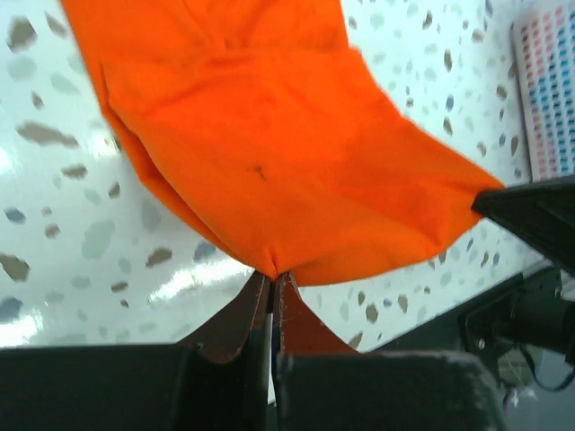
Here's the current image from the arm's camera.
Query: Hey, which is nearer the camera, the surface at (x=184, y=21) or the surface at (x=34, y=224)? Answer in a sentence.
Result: Of the surface at (x=34, y=224) and the surface at (x=184, y=21), the one nearer the lens is the surface at (x=34, y=224).
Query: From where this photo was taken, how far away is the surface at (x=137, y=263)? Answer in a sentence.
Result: From the lens, the surface at (x=137, y=263) is about 239 mm away.
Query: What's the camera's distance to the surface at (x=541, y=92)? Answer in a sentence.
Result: The camera is separated from the surface at (x=541, y=92) by 401 mm.
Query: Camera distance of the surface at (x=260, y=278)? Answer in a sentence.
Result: In camera coordinates, the surface at (x=260, y=278) has a depth of 127 mm.
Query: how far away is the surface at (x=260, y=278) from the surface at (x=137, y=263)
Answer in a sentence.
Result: The surface at (x=260, y=278) lies at a distance from the surface at (x=137, y=263) of about 147 mm.
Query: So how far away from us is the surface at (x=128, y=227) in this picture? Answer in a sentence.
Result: The depth of the surface at (x=128, y=227) is 236 mm.
